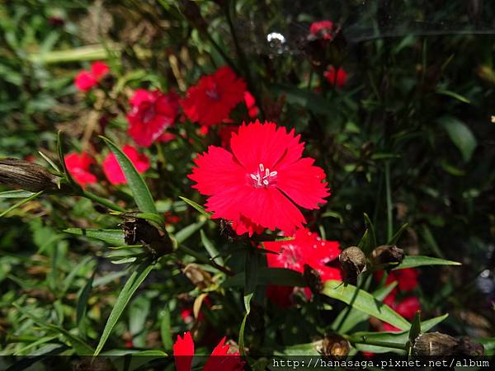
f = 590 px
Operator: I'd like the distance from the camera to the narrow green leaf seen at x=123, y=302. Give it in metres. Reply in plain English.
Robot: The camera sees the narrow green leaf seen at x=123, y=302 at a depth of 0.140 m.
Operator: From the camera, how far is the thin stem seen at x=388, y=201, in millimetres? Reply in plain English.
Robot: The thin stem seen at x=388, y=201 appears at a camera distance of 183 mm.
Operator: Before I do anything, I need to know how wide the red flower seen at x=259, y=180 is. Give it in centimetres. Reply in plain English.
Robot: Width-wise, the red flower seen at x=259, y=180 comes in at 3.3 cm.
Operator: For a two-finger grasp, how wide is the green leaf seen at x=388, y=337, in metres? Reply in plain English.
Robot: The estimated width of the green leaf seen at x=388, y=337 is 0.005 m.
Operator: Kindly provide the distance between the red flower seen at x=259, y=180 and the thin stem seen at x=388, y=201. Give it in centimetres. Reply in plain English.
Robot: Measured point to point, the red flower seen at x=259, y=180 and the thin stem seen at x=388, y=201 are 5.6 cm apart.
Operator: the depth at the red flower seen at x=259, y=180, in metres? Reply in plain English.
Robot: Looking through the camera, the red flower seen at x=259, y=180 is about 0.146 m away.
